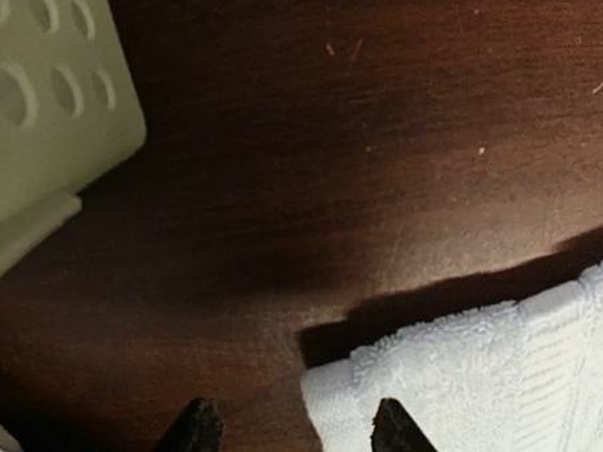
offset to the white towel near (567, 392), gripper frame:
Right by 4 in, down by 1 in, forward by 1 in.
